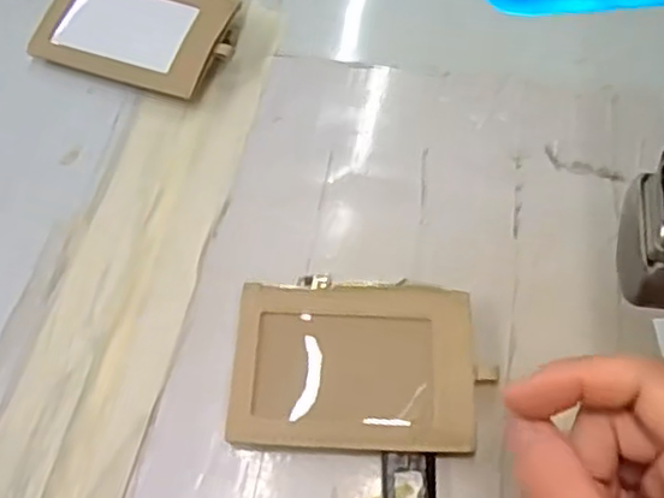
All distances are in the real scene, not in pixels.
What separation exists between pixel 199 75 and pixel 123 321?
147 millimetres

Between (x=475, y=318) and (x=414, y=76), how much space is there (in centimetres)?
15.3

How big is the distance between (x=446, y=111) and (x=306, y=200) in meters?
0.098

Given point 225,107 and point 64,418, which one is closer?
point 64,418

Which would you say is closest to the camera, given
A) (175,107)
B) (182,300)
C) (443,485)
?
(443,485)

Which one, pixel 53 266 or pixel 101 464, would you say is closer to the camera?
pixel 101 464

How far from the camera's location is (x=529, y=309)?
15.00 inches

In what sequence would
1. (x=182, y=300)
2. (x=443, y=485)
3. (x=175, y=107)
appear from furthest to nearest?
(x=175, y=107) > (x=182, y=300) > (x=443, y=485)

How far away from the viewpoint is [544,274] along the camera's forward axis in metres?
0.388

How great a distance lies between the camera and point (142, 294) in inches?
15.13

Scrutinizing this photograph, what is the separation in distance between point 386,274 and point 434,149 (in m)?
0.080

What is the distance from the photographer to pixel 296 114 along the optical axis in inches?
17.00

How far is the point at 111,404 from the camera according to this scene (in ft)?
1.186

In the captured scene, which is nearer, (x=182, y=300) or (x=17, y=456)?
(x=17, y=456)

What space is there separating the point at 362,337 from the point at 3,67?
0.479 meters

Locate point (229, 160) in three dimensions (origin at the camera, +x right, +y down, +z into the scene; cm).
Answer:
(-5.8, -5.0, 42.1)

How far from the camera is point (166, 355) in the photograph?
37.3 centimetres

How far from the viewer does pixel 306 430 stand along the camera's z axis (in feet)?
1.144

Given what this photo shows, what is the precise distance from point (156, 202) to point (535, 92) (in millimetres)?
225

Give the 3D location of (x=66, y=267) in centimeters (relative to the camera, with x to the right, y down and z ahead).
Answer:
(-13.4, 0.8, 38.9)

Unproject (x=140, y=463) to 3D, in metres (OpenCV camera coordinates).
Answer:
(-0.085, 0.093, 0.351)

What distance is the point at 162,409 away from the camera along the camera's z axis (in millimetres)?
362

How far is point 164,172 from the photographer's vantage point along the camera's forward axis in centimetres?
41.8
